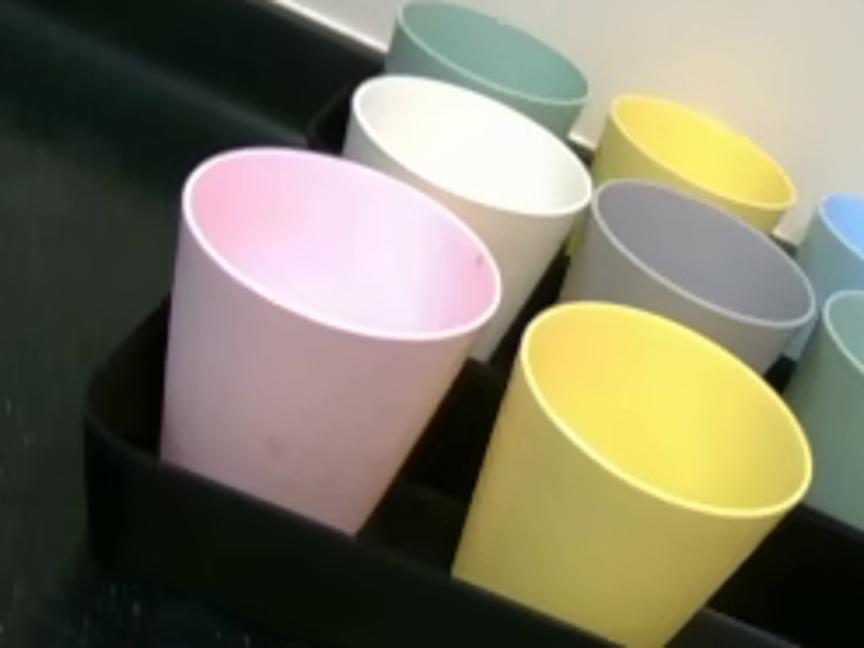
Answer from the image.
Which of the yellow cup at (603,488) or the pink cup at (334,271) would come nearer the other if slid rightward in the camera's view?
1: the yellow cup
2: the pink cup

2

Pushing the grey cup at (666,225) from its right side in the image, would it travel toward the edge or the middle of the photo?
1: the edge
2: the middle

2

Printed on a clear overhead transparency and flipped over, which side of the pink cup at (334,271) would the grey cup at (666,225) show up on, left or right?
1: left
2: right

1

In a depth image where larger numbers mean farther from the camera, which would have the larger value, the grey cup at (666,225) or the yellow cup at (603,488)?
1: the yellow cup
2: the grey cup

2

